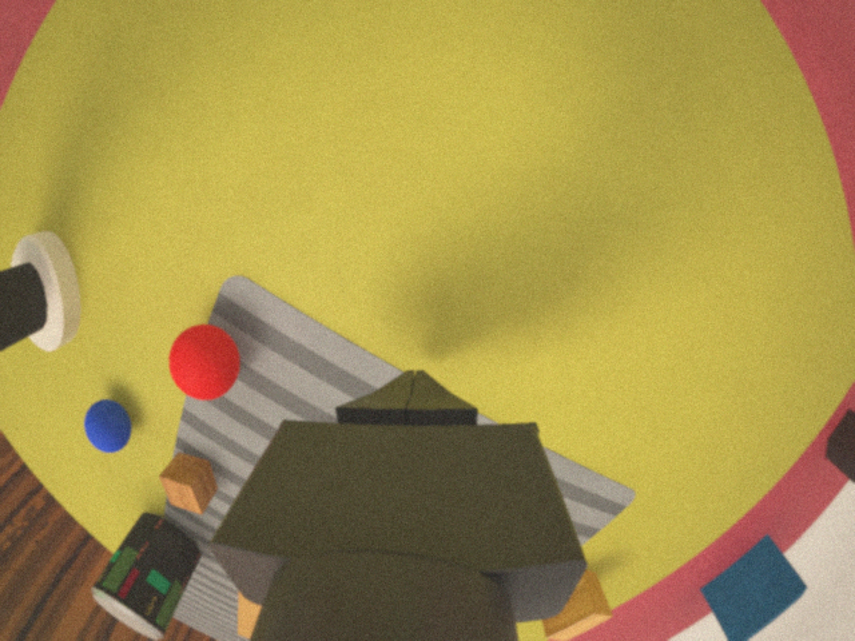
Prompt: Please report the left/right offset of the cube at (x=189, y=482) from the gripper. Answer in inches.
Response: left: 6.0

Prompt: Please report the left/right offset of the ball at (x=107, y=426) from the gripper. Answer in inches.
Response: left: 8.4

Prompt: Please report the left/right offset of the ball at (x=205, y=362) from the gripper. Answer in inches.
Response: left: 3.9

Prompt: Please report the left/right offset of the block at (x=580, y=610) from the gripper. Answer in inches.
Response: right: 5.5

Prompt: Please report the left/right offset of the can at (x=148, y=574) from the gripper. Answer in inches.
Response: left: 8.7

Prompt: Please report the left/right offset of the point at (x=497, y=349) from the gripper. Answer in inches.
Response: right: 1.6

